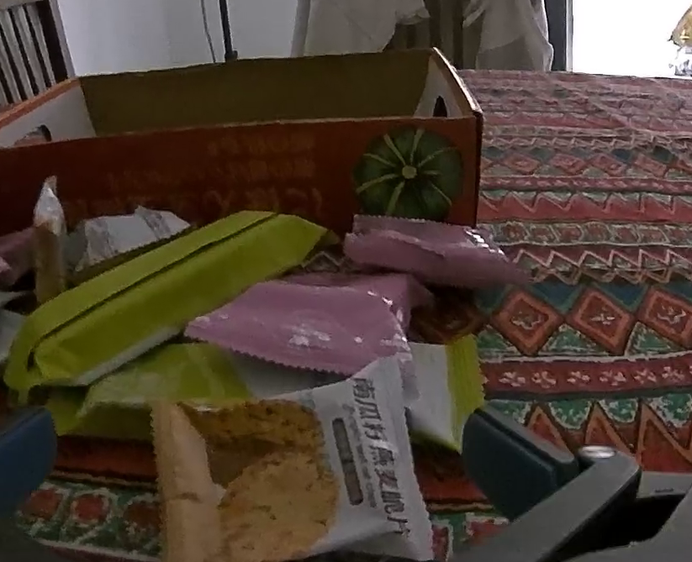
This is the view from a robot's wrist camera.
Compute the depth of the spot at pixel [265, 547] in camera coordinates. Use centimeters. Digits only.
16.2
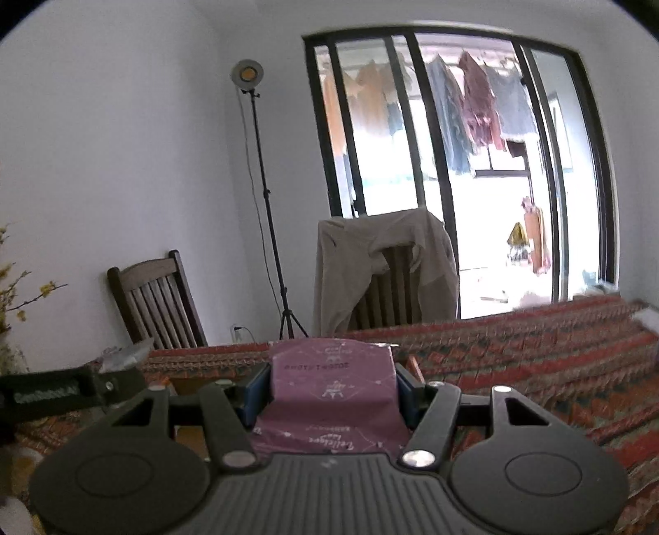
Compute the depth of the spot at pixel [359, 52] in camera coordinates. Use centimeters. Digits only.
169.7
